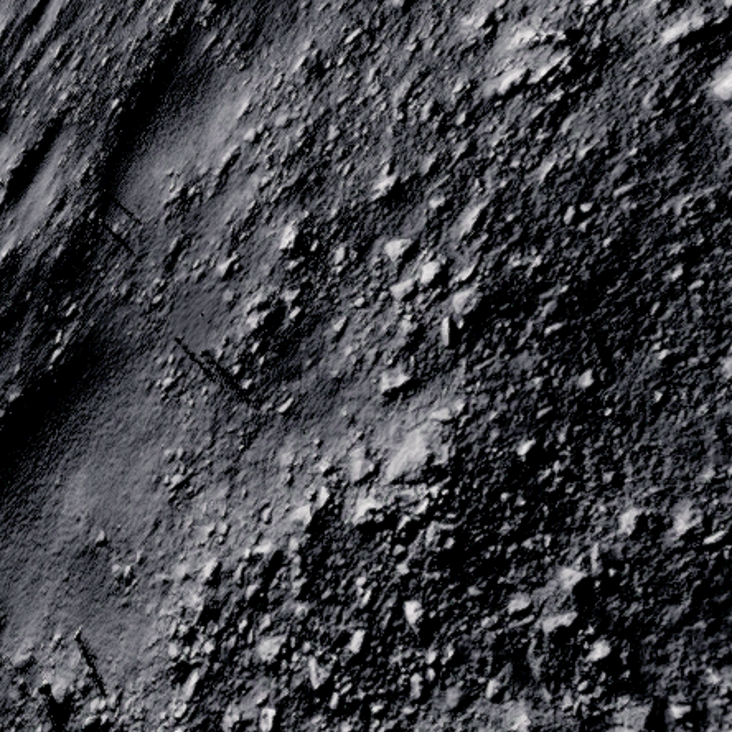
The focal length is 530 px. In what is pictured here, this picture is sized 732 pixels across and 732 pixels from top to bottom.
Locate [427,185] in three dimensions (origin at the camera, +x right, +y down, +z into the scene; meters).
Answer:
(0.16, -0.48, 1.51)

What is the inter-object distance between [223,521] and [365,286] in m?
0.77

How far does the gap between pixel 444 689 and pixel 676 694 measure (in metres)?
0.39

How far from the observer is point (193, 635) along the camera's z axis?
4.37ft

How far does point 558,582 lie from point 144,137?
2.56 meters

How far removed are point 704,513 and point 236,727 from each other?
110 centimetres

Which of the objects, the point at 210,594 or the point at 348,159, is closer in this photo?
the point at 210,594

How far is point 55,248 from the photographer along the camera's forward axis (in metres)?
2.63

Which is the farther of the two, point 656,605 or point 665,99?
point 665,99

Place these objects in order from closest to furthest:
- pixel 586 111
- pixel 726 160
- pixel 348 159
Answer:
pixel 726 160 → pixel 586 111 → pixel 348 159

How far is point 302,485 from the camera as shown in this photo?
4.40 ft

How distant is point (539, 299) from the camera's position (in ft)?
4.00

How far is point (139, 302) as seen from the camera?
80.8 inches

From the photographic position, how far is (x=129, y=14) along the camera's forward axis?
3.17 meters

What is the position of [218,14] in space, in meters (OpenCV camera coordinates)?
(-0.70, -1.62, 2.55)

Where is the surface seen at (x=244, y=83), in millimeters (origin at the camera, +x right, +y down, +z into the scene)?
(-504, -1129, 2210)

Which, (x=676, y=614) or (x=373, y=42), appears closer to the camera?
(x=676, y=614)

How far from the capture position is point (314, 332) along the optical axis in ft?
4.99

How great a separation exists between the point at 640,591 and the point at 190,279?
1.66 metres

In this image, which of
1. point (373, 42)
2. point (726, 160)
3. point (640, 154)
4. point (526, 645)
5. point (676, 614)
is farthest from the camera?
point (373, 42)

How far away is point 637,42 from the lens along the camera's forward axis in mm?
1347

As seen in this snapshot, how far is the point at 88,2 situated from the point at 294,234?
3268mm

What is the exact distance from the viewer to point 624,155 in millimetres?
1254
